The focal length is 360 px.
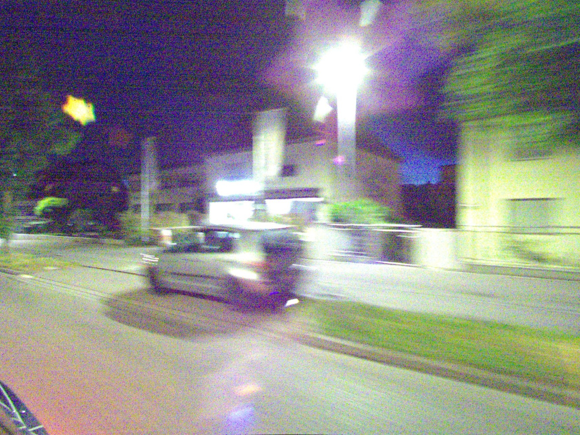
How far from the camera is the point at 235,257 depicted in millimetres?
5994

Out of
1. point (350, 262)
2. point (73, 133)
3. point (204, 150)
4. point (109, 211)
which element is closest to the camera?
point (350, 262)

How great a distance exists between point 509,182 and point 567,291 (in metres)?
8.66

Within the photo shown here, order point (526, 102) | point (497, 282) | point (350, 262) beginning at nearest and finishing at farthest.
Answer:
point (526, 102) < point (497, 282) < point (350, 262)

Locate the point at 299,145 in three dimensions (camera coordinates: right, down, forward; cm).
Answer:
(55, -391, 2025)

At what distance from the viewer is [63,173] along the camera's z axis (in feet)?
175

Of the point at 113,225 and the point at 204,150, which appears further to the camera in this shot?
the point at 113,225

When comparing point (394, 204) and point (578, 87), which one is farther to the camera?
point (394, 204)

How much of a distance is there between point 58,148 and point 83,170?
43768 mm

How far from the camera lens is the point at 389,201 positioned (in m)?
26.0

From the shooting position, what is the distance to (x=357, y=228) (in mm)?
11546

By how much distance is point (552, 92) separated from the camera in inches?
128

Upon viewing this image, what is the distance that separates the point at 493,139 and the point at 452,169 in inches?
1278

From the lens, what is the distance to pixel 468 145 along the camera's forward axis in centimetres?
1531

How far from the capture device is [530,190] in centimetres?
1396

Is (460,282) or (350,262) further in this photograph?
(350,262)

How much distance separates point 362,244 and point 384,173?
581 inches

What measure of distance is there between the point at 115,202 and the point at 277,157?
158 feet

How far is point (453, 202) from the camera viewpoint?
3281cm

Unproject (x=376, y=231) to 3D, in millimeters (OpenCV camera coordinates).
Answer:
(2706, 418, 11215)

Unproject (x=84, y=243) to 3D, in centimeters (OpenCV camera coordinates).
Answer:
(-1303, 158, 2308)

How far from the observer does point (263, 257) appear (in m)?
5.90

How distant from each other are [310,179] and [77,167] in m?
44.0
